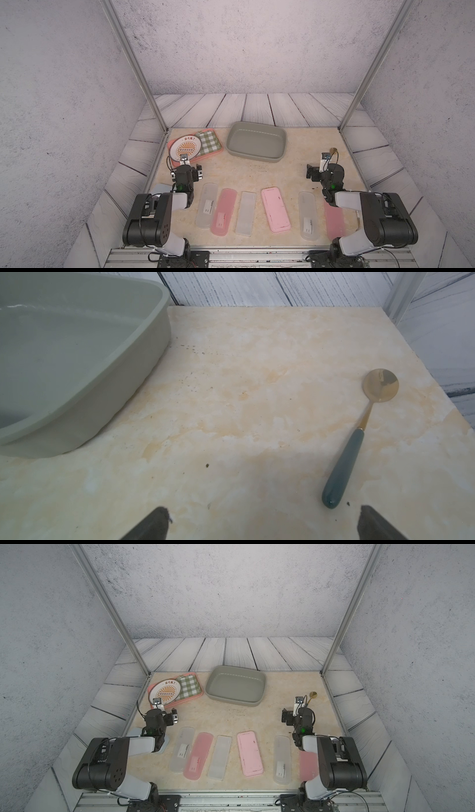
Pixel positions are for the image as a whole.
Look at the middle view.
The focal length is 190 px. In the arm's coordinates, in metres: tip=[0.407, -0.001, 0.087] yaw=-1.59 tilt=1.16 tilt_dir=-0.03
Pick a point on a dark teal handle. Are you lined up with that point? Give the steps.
Dark teal handle: at (345, 465)
Spot straight below the gripper: (262, 535)
Offset right in the picture: about 0.077 m
Offset up in the picture: about 0.050 m
Picture right, in the arm's axes = (cos(yaw), sin(yaw)) = (cos(-1.59), sin(-1.59)) = (-0.019, -1.000)
Picture up, in the arm's axes = (-sin(yaw), cos(yaw)) = (1.000, -0.019)
Move = offset right * picture right + offset up * picture up = 0.077 * (-0.019, -1.000) + 0.050 * (1.000, -0.019) = (0.049, -0.078) m
Target = tip + move = (0.407, -0.001) + (0.049, -0.078) = (0.456, -0.079) m
Length of the move = sqrt(0.049^2 + (-0.078)^2) = 0.092 m
Lined up (within 0.02 m)? 0.092 >= 0.02, so no
